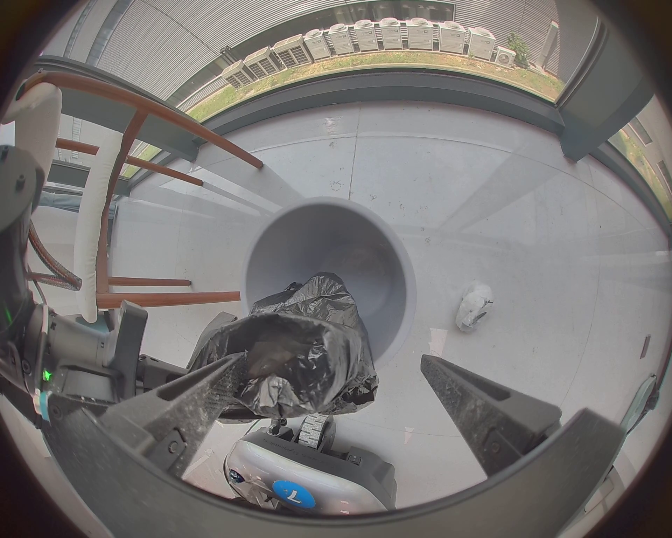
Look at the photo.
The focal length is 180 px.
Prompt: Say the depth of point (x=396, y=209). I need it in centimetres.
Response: about 40.4 centimetres

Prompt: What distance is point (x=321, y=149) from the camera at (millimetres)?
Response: about 460 millimetres

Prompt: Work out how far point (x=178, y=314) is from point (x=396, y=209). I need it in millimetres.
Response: about 976 millimetres

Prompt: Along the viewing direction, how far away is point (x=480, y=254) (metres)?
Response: about 0.345 metres

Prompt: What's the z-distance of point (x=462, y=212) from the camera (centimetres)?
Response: about 35.7 centimetres

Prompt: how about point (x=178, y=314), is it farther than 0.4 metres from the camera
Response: yes

